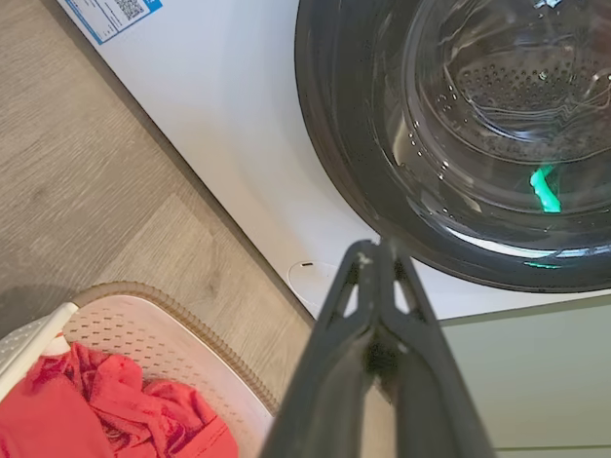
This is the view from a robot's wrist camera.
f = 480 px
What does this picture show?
It shows a gripper in front of a white front-loading washing machine, with a basket of red laundry on the floor beside it.
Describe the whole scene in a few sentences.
A white front-loading washing machine with a dark round door stands on a wood-look floor, seen at a tilt. A pale pink basket holding red fabric sits at the lower left. A dark gripper reaches in from the bottom of the view.
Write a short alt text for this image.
Gripper view of a washing machine and a basket of red laundry.
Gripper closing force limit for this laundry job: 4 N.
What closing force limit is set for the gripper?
4 N
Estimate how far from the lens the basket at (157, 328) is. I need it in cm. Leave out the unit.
46.2
